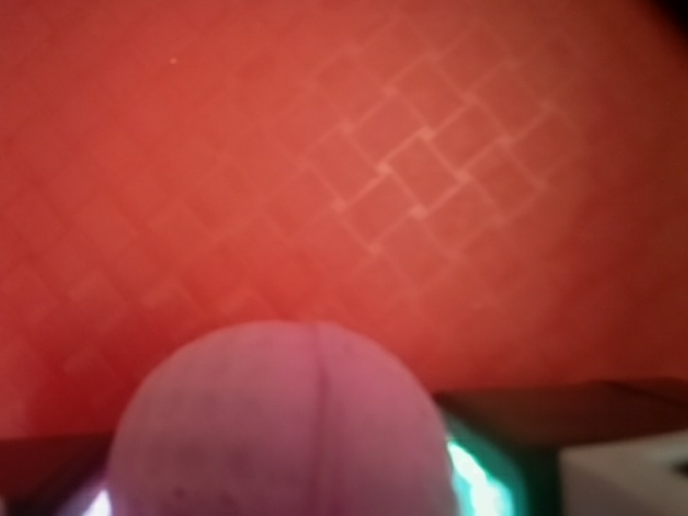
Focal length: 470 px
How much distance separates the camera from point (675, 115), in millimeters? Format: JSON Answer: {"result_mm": 83}
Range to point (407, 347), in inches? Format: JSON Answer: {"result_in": 3.1}
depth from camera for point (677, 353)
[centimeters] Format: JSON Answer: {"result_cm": 8.2}
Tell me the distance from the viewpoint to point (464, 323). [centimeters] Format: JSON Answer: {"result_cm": 7.9}
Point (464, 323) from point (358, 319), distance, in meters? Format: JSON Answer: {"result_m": 0.017}
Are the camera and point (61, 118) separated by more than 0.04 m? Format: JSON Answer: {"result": true}
